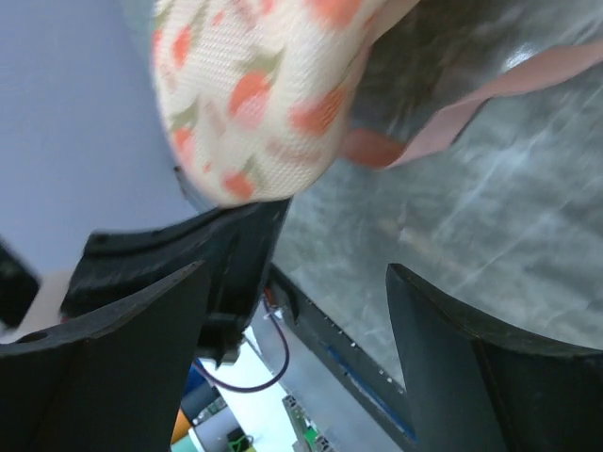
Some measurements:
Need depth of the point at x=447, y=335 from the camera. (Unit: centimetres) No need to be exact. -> Roughly 8 cm.
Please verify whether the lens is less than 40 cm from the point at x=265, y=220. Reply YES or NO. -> YES.
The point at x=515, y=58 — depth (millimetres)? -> That's 129 mm.
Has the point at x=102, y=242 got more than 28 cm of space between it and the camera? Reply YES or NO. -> NO.
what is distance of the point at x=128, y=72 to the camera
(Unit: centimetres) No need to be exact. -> It's roughly 58 cm from the lens.
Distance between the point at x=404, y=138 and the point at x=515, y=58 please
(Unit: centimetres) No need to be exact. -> It comes to 7 cm.
